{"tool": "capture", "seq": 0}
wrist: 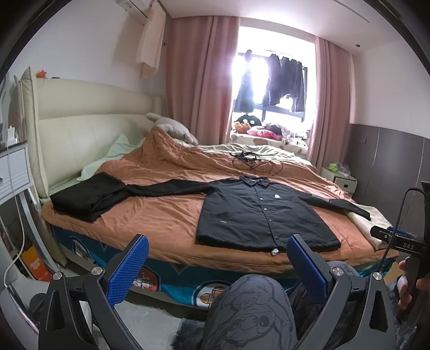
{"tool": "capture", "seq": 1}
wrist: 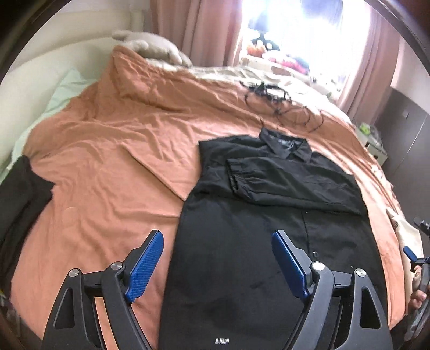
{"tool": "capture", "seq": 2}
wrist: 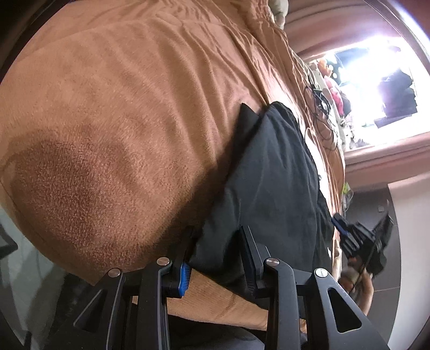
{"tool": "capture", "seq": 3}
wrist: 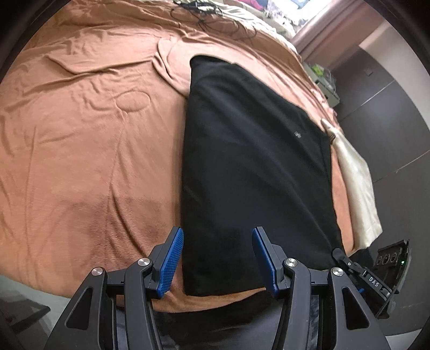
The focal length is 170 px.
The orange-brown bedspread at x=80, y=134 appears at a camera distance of 14.7 cm.
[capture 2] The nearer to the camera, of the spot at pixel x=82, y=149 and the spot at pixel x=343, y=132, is the spot at pixel x=82, y=149.
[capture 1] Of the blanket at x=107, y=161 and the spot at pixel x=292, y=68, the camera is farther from the spot at pixel x=292, y=68.
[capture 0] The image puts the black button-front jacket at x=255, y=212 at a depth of 59.0 cm.
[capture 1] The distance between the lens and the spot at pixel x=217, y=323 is 15.7 cm.
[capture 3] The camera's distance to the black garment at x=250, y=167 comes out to 15.5 cm.
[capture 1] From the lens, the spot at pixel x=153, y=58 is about 63.8 cm away.
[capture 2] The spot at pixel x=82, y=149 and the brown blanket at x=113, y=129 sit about 2.9 cm from each other.
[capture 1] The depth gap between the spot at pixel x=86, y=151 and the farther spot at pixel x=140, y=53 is 19.5 cm.
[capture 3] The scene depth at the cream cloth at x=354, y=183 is 35.2 cm.
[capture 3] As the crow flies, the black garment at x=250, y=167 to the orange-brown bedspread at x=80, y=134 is 20.4 cm.
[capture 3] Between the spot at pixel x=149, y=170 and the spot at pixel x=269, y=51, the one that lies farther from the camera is the spot at pixel x=269, y=51.
